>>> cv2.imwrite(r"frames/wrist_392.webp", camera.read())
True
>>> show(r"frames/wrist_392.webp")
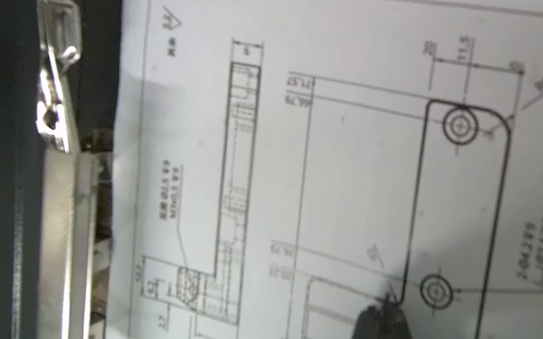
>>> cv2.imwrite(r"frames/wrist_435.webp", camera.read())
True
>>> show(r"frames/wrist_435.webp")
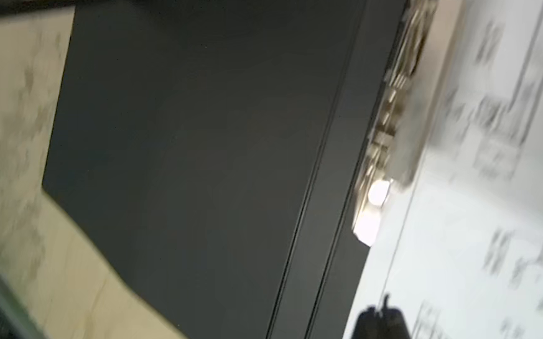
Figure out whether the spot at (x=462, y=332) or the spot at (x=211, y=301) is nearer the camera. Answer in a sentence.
In this photo, of the spot at (x=211, y=301) and the spot at (x=462, y=332), the one closer to the camera is the spot at (x=462, y=332).
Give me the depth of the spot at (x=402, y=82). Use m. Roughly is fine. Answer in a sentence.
Looking through the camera, the spot at (x=402, y=82) is about 0.17 meters away.
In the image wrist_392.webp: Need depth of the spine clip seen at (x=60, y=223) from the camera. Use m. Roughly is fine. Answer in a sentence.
The camera sees the spine clip seen at (x=60, y=223) at a depth of 0.13 meters.
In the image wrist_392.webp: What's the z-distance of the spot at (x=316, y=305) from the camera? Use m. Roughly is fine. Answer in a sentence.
From the lens, the spot at (x=316, y=305) is about 0.11 meters away.
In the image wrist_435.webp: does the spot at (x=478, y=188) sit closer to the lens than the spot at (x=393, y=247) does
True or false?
true
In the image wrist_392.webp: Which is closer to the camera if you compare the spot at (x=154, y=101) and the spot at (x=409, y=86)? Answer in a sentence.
Of the spot at (x=409, y=86) and the spot at (x=154, y=101), the one nearer the lens is the spot at (x=409, y=86).
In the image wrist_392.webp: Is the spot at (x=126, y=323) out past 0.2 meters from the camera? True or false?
false
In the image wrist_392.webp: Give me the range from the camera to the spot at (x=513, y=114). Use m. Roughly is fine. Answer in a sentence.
The z-distance from the camera to the spot at (x=513, y=114) is 0.08 meters.
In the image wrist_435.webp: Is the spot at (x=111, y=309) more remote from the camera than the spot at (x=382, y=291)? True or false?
true
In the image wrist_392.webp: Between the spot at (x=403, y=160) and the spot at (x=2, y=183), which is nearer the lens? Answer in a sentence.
Depth-wise, of the spot at (x=2, y=183) and the spot at (x=403, y=160), the nearer is the spot at (x=403, y=160).
